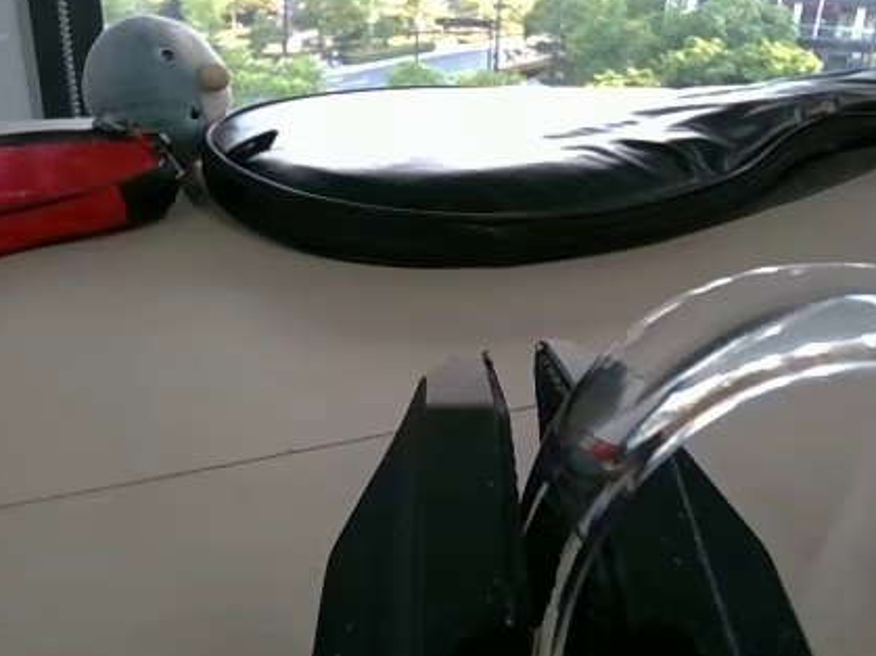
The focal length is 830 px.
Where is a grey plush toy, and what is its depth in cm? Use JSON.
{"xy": [155, 74], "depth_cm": 36.8}
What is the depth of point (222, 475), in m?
0.183
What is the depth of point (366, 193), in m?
0.308
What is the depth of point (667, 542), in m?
0.065
